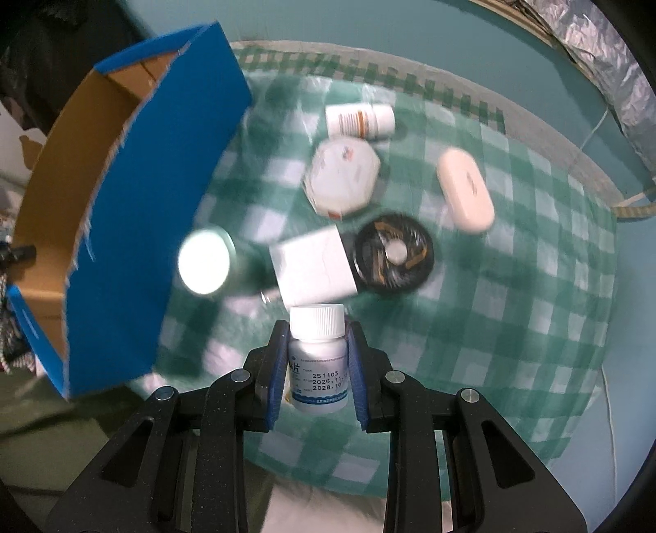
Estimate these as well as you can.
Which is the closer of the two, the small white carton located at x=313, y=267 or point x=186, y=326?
the small white carton located at x=313, y=267
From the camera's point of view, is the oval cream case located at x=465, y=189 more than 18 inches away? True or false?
false
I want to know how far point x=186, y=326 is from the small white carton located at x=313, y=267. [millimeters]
144 millimeters
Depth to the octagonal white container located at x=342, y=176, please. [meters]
0.202 meters
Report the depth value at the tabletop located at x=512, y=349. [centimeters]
18.6 centimeters
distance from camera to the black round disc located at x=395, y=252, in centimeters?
18.4 centimeters
